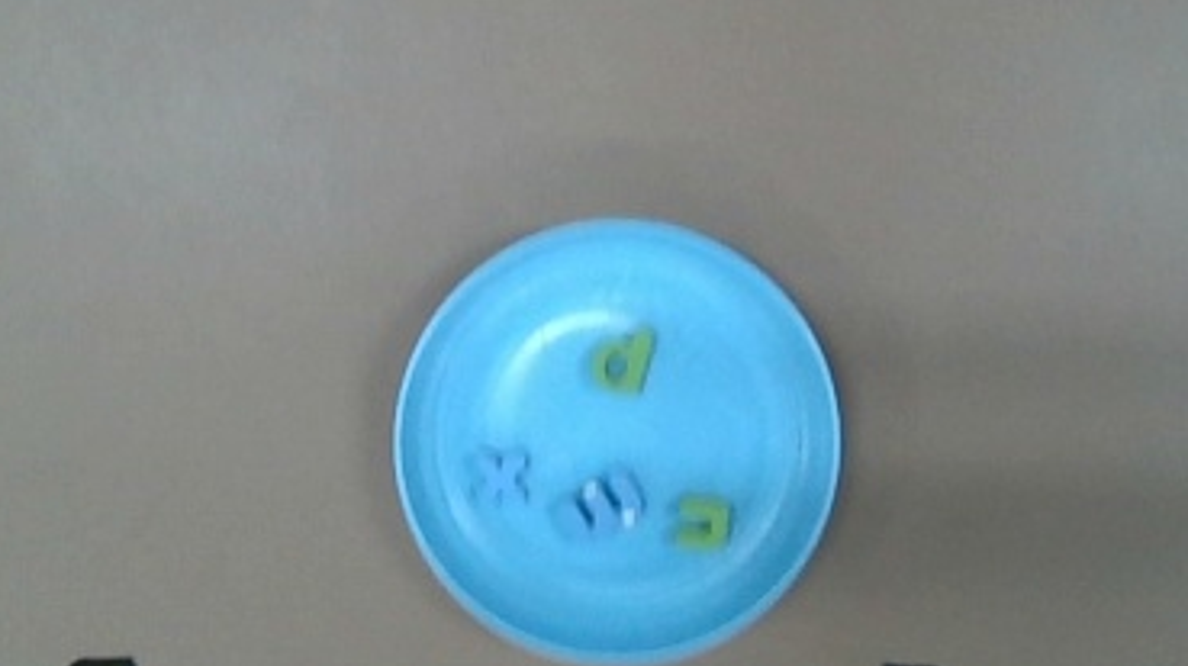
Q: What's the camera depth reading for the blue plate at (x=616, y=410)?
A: About 0.578m from the camera.
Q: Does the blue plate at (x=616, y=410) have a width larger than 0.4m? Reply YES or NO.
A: NO
